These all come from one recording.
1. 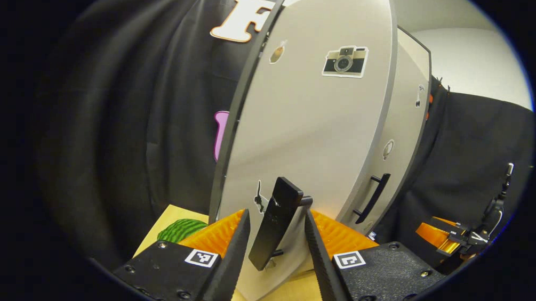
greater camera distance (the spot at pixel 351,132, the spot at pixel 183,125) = spot at pixel 183,125
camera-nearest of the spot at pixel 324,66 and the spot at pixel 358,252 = spot at pixel 358,252
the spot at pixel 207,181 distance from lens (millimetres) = 710
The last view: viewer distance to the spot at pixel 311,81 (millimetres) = 163
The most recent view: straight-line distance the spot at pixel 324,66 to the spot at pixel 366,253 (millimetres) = 185
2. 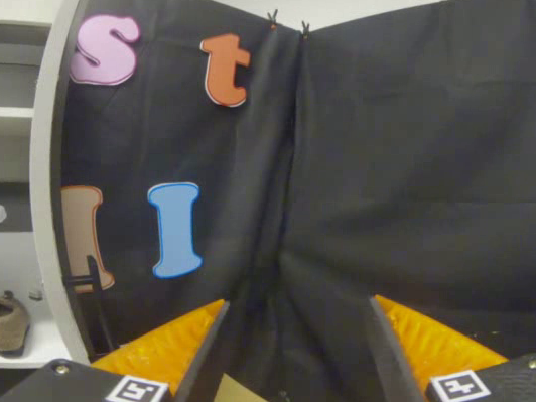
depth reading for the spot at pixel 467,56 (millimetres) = 694
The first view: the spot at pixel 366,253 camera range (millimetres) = 66
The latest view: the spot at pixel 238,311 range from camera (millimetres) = 1008
